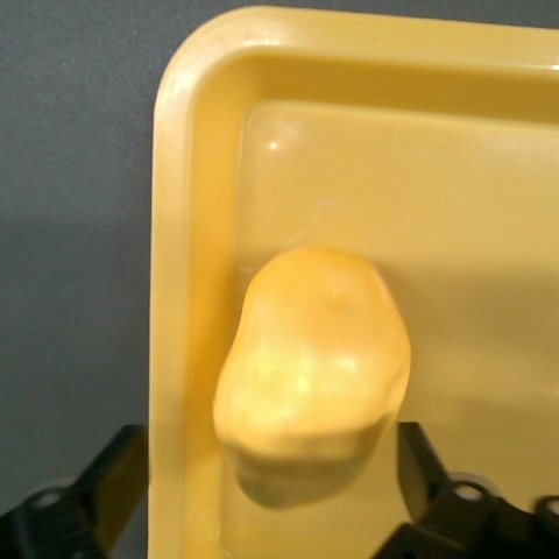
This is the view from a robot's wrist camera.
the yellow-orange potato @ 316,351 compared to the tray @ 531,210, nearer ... the yellow-orange potato
